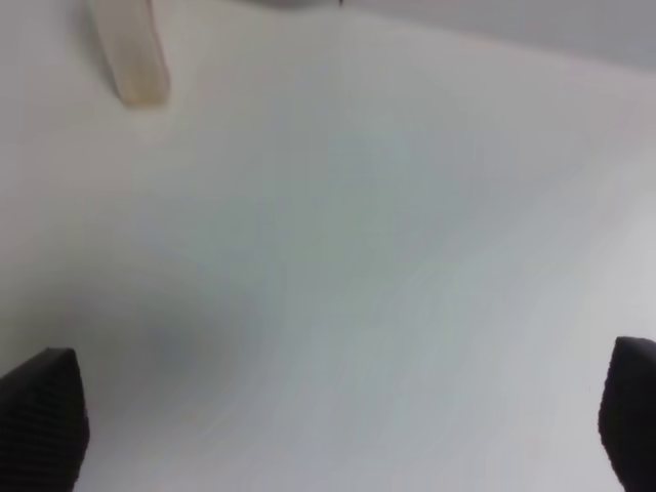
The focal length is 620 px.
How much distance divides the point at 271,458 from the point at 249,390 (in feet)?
0.144

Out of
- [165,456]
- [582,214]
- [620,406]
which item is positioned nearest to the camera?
[620,406]

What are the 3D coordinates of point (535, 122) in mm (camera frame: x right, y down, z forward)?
(181, -110, 554)

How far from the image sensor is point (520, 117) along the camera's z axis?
55.5cm

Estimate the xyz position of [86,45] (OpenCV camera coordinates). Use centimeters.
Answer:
(-21.3, -17.6, 55.1)

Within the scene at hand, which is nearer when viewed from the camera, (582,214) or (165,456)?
(165,456)

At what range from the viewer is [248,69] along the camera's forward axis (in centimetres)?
55.3

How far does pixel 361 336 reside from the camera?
0.419 m

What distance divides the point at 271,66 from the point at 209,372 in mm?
292

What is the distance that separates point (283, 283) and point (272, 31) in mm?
272

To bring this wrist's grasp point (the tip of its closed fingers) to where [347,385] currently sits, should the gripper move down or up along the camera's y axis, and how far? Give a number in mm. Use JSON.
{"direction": "down", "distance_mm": 59}

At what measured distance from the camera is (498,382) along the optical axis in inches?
16.18

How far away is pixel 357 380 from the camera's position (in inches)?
15.82

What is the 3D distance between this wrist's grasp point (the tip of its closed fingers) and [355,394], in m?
0.284

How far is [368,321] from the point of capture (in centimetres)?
42.6

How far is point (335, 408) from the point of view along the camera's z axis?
0.390 metres

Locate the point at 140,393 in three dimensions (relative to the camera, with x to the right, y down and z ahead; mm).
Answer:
(-117, 90, 388)

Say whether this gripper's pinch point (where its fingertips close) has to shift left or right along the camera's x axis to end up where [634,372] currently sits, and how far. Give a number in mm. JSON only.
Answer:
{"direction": "right", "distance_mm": 51}

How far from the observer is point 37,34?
0.550m

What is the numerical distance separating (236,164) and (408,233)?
145 millimetres

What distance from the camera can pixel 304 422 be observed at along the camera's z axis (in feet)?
1.258

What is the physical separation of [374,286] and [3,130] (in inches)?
12.22

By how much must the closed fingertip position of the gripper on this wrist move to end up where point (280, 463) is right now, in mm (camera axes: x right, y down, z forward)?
(-32, 98, 249)

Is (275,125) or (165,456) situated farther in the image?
(275,125)

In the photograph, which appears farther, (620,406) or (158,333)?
(158,333)

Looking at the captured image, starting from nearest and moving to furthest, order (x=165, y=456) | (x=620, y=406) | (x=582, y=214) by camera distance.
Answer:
(x=620, y=406) → (x=165, y=456) → (x=582, y=214)

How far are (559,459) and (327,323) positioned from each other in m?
0.167
